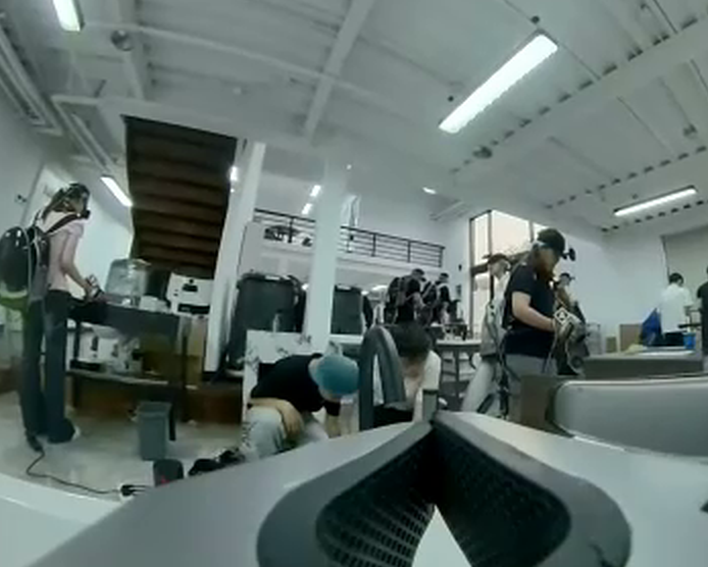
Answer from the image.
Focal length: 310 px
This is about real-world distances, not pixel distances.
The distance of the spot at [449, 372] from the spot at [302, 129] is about 2.99 metres.
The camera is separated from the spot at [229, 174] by 3.55 metres.
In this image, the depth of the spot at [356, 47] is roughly 1.98 metres.
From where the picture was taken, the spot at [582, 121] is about 2.15 metres away.
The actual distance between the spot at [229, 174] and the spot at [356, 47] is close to 2.18 metres.
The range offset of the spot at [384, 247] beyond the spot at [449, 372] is 1.89 metres.
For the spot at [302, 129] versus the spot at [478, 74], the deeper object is the spot at [302, 129].
